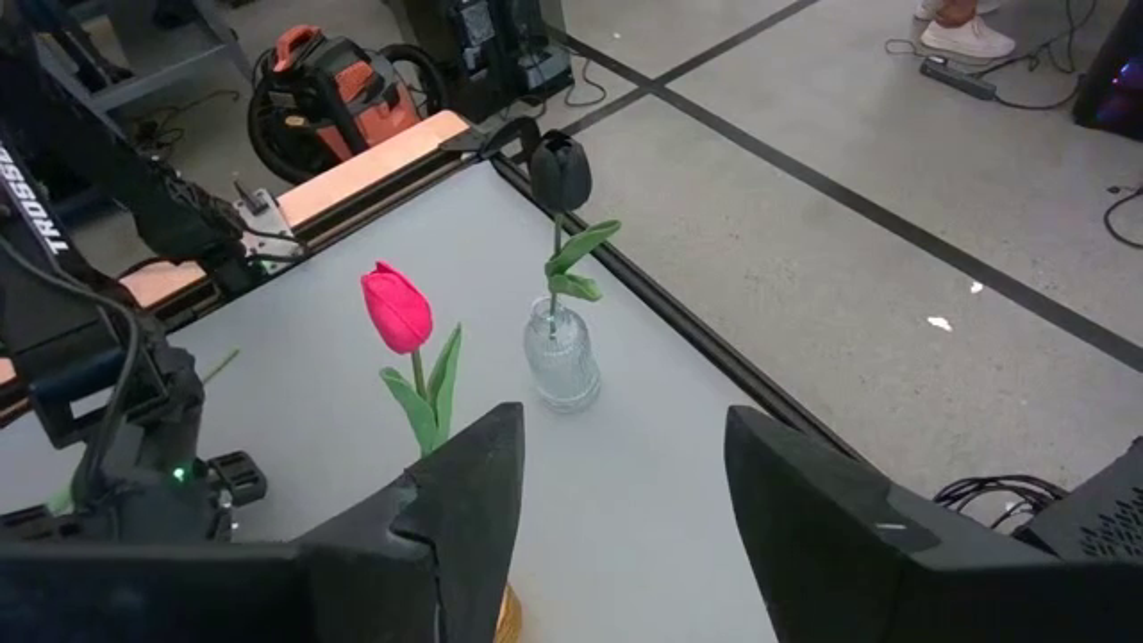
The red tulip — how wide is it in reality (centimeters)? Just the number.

2.6

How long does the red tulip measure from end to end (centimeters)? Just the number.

4.4

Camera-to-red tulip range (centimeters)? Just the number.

27.8

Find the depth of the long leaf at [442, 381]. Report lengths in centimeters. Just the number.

31.2

